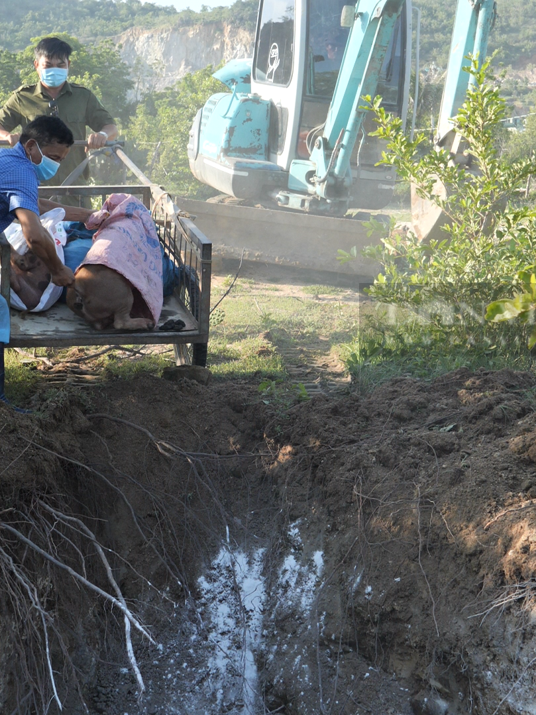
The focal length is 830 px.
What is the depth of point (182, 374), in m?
5.066
